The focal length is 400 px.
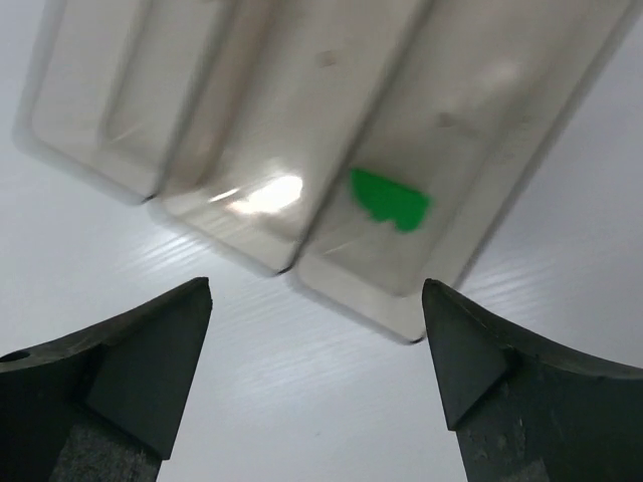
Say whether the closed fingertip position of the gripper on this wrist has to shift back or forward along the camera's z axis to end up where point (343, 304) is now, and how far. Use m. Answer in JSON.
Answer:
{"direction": "forward", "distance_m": 0.119}

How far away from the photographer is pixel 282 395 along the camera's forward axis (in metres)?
0.288

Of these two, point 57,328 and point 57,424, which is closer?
point 57,424

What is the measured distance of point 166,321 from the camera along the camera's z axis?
0.110 metres

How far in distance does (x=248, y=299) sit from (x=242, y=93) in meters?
0.136

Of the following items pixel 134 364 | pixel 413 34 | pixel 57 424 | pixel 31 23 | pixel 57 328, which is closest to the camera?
pixel 57 424

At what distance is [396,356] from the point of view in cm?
27.3

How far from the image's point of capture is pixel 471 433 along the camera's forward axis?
0.097m

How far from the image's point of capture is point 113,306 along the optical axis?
28.6cm

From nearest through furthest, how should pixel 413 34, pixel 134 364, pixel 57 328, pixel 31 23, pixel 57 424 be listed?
1. pixel 57 424
2. pixel 134 364
3. pixel 413 34
4. pixel 31 23
5. pixel 57 328

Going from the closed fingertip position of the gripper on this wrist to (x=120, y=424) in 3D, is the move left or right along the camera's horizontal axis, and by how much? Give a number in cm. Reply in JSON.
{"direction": "left", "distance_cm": 4.1}

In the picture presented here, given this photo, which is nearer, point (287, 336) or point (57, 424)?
point (57, 424)

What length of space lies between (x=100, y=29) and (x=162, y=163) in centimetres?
8.9

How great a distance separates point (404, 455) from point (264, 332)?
0.138 meters

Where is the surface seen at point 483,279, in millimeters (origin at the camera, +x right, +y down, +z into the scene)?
(99, 27, 255)

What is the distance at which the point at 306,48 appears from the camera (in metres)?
0.235

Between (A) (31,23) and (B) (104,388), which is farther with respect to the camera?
(A) (31,23)

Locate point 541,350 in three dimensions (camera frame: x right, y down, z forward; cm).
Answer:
(4.3, 2.3, 8.0)

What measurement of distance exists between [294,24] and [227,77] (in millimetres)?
52

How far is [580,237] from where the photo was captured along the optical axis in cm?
24.3

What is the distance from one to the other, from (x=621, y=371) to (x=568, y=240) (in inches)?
8.06

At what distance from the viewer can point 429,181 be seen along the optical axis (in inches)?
9.65

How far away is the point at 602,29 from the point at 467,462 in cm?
24.1

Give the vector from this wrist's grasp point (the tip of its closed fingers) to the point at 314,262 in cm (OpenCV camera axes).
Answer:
(-0.4, -0.3, 11.5)

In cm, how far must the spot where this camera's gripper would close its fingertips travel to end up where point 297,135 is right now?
13.0

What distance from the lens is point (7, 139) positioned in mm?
266

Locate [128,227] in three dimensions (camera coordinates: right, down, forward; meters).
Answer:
(-0.140, -0.007, 0.271)
